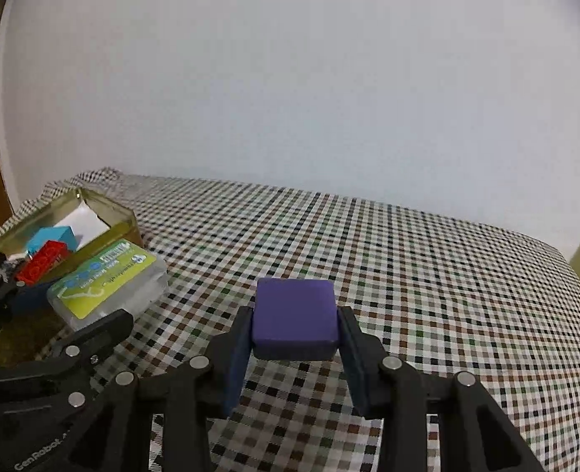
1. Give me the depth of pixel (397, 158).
About 35.9 centimetres from the camera.
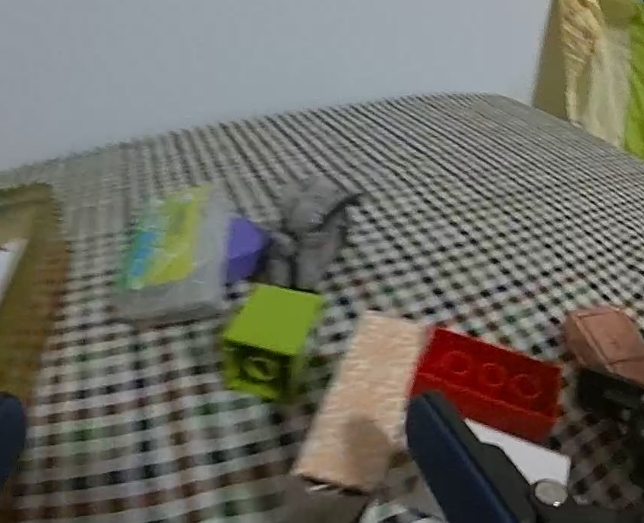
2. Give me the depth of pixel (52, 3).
About 33.8 centimetres from the camera.
